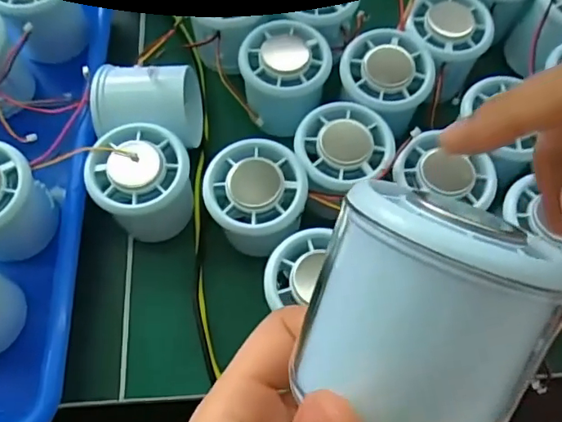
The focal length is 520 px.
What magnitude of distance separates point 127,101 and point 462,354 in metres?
0.256

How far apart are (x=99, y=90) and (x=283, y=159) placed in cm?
11.8

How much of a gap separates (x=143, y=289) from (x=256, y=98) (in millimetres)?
142

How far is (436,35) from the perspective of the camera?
13.09 inches

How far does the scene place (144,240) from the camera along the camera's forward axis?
332mm

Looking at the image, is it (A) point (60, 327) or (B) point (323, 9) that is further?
(B) point (323, 9)

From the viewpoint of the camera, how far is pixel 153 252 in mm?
334

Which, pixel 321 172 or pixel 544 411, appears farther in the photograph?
pixel 544 411

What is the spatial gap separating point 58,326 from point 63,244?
0.153 ft

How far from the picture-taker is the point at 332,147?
0.983 feet

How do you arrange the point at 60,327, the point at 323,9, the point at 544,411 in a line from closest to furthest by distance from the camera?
the point at 60,327 → the point at 323,9 → the point at 544,411

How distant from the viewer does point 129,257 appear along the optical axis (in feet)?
1.077

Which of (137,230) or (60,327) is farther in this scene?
(137,230)

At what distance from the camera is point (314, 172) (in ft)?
0.964

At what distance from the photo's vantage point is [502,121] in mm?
133

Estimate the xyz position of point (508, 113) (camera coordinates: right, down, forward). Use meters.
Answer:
(0.057, -0.025, 0.132)

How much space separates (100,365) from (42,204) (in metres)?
0.101

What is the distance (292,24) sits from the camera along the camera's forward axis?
0.333 metres

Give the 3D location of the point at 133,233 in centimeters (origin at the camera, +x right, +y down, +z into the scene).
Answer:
(-9.3, 1.4, 33.1)

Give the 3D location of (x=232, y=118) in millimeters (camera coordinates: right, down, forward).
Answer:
(-34, -64, 366)

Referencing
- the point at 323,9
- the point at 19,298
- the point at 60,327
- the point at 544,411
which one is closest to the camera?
the point at 60,327

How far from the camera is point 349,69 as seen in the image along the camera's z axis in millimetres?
323

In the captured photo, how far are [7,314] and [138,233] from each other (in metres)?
0.087
